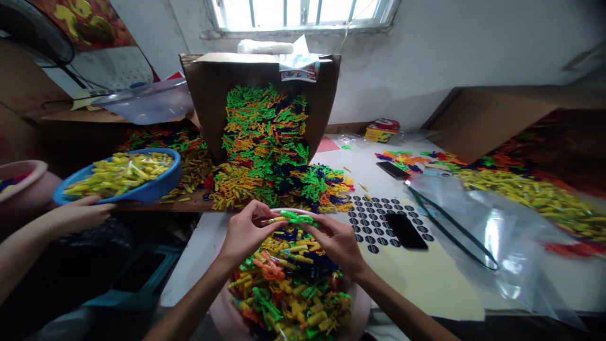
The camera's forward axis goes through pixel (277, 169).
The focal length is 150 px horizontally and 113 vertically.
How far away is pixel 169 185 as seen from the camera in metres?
0.443

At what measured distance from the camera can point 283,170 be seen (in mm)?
702

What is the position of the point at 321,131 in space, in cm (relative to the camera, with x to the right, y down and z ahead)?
(18.4, -21.3, 63.0)

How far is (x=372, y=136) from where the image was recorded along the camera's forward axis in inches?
42.44

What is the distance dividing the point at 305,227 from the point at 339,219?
0.357 meters

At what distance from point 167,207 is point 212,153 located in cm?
36.4

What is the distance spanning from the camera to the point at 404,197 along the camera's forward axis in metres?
0.649

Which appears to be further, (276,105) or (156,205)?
(276,105)

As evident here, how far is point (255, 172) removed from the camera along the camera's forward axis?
67.5 centimetres

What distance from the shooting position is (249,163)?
2.406 feet

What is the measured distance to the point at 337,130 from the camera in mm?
1168

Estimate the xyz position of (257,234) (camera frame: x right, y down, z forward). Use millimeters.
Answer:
(-34, 143, 248)

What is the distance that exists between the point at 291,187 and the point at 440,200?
616mm

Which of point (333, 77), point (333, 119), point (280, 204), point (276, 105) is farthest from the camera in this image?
point (333, 119)

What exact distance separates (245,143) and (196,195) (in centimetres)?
40.2

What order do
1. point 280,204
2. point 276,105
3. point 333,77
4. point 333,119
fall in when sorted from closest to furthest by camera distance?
point 333,77 → point 280,204 → point 276,105 → point 333,119

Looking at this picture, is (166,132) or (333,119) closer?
(166,132)

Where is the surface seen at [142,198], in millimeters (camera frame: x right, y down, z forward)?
(-340, 98, 374)

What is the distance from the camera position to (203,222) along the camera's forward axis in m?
0.563

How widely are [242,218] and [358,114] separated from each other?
46.25 inches

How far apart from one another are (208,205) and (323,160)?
680mm

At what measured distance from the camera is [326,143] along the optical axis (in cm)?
107.4

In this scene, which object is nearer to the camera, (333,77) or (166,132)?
(333,77)
